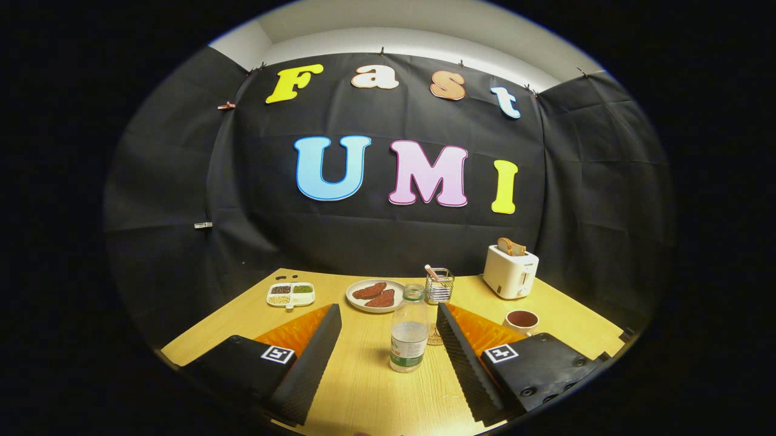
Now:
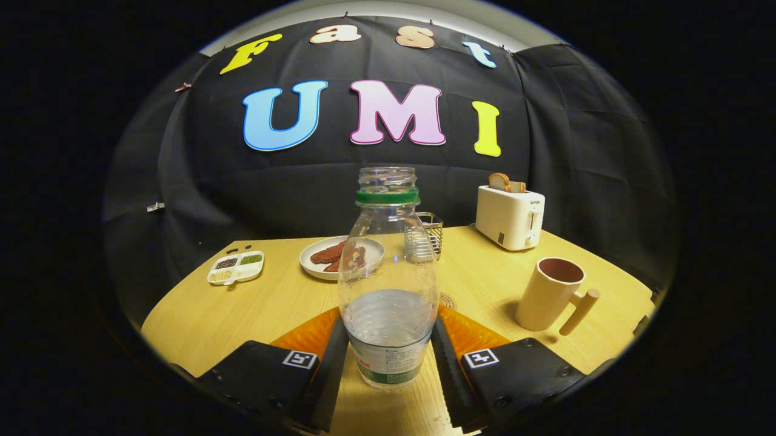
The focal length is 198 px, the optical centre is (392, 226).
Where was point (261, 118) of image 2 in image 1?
[313, 167]
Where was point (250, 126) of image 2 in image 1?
[303, 173]
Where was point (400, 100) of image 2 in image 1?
[431, 163]
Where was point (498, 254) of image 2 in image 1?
[495, 301]
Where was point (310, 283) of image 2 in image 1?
[354, 313]
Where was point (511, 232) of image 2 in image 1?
[507, 285]
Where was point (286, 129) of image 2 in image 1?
[335, 183]
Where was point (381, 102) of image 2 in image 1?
[415, 164]
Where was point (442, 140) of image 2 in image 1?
[464, 202]
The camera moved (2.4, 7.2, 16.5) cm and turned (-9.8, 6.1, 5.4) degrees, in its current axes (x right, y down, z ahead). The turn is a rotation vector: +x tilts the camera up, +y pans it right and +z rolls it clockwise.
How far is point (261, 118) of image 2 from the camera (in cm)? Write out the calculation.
Same point in image 1: (313, 167)
Lens distortion: too large to triangulate
Depth by eye ≈ 46.2 cm
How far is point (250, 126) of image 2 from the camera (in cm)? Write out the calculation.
Same point in image 1: (303, 173)
Lens distortion: too large to triangulate
Depth by eye ≈ 46.0 cm
